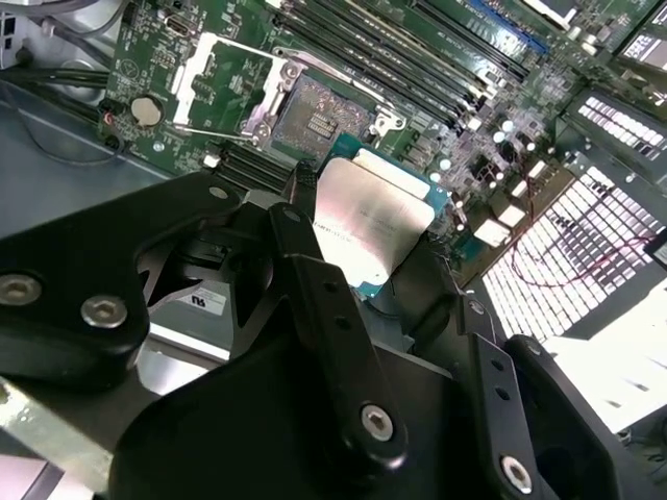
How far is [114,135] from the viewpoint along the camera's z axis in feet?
0.995

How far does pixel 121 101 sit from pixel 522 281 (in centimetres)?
30.8

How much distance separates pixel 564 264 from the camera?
0.845 feet

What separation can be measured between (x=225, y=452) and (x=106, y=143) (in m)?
0.301

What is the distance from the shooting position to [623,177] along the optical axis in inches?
9.57

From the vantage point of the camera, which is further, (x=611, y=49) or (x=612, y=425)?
(x=612, y=425)

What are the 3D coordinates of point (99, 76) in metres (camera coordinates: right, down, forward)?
(-0.164, -0.121, 0.290)

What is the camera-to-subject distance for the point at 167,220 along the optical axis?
0.086 m

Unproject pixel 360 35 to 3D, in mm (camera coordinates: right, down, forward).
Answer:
(18, -134, 260)

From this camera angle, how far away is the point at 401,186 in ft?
0.466

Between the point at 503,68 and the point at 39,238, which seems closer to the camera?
the point at 39,238

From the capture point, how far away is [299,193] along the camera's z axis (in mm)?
130

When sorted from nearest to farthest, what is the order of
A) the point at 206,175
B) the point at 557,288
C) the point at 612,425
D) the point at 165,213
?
1. the point at 165,213
2. the point at 206,175
3. the point at 557,288
4. the point at 612,425

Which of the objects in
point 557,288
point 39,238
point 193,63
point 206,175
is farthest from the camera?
point 557,288

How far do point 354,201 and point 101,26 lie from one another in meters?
0.248

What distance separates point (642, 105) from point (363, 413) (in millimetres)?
258

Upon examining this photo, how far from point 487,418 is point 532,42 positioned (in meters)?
0.258

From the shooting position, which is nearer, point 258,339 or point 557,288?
point 258,339

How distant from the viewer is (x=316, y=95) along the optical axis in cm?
27.9

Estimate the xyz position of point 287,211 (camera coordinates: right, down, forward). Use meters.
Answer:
(-0.012, -0.010, 0.111)

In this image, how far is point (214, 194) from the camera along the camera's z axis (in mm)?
102

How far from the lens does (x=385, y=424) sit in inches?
2.43

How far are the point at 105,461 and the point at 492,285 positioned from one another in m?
0.300
